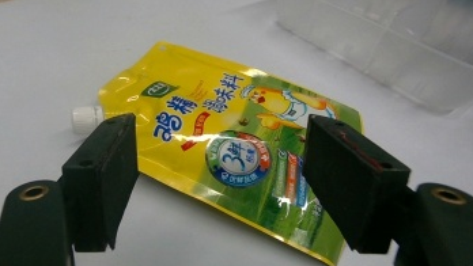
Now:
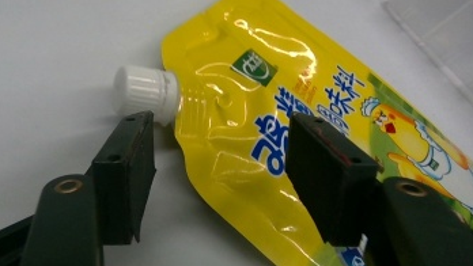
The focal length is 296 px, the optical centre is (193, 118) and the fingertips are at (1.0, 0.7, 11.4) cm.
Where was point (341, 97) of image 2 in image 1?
[226, 91]
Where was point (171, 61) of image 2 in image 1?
[105, 101]
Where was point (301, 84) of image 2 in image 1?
[195, 92]
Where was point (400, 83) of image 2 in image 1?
[290, 70]
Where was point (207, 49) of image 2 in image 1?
[128, 88]
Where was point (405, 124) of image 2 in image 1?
[273, 94]
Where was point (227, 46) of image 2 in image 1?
[142, 83]
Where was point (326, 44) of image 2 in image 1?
[217, 62]
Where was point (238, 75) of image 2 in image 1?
[146, 96]
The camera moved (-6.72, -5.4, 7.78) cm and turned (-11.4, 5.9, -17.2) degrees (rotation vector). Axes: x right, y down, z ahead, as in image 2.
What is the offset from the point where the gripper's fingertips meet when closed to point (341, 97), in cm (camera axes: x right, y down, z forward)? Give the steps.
Match in image 1: (226, 91)
Lens distortion: small
With the camera's turn undone = (226, 91) rotated by (11.4, -5.9, 17.2) degrees = (212, 38)
Parallax in x = 212 - 341 = -129 px
Pixels from centre = 212 - 193 = 19 px
Depth = (focal length * move right - pixels from centre * move ahead) / parallax = (296 * (-6.72) - 19 * 7.78) / (-129) = (-1989.12 - 147.82) / (-129) = -2136.94 / (-129) = 16.6 cm
Right of the camera = (x - centre x) * depth / focal length = (341 - 193) * 16.6 / 296 = 8.3 cm
Down from the camera = (y - centre y) * depth / focal length = (97 - 118) * 16.6 / 296 = -1.2 cm
From the fingertips = (right, down, depth) - fingertips = (8.3, -1.2, 16.6) - (1.0, 0.7, 11.4) = (7.3, -1.9, 5.2) cm
If I closed now, would that point be between the fingertips? no
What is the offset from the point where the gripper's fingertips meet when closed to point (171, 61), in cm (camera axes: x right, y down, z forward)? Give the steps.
Match in image 1: (105, 101)
Lens distortion: small
With the camera's turn undone = (105, 101) rotated by (11.4, -5.9, 17.2) degrees = (86, 7)
Parallax in x = 86 - 171 = -85 px
Pixels from centre = 86 - 193 = -107 px
Depth = (focal length * move right - pixels from centre * move ahead) / parallax = (296 * (-6.72) - (-107) * 7.78) / (-85) = (-1989.12 - (-832.46)) / (-85) = -1156.66 / (-85) = 13.6 cm
Right of the camera = (x - centre x) * depth / focal length = (171 - 193) * 13.6 / 296 = -1.0 cm
Down from the camera = (y - centre y) * depth / focal length = (61 - 118) * 13.6 / 296 = -2.6 cm
From the fingertips = (right, down, depth) - fingertips = (-1.0, -2.6, 13.6) - (1.0, 0.7, 11.4) = (-2.0, -3.3, 2.2) cm
If I closed now, would that point be between the fingertips? no
